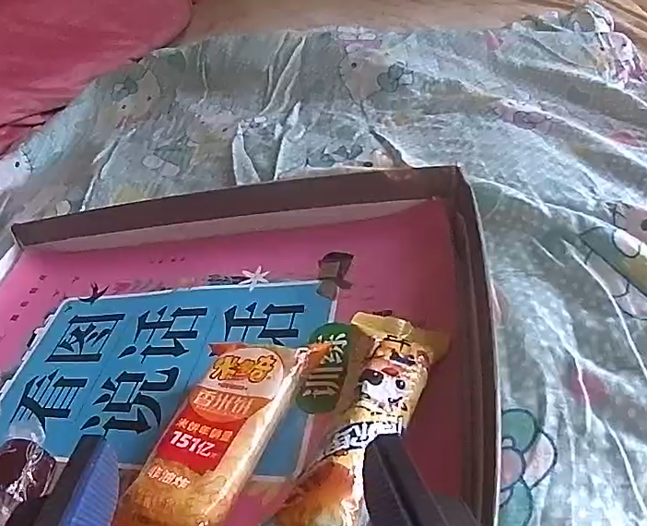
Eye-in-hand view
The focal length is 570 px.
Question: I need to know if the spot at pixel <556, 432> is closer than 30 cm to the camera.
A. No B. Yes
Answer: B

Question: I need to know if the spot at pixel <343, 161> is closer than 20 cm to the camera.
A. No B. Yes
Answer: A

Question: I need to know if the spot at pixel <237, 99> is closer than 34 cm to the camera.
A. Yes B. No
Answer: B

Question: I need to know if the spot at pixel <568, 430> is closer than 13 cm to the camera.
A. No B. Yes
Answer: A

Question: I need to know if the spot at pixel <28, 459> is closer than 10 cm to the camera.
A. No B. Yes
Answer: A

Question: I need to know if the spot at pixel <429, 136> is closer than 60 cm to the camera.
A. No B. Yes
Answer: B

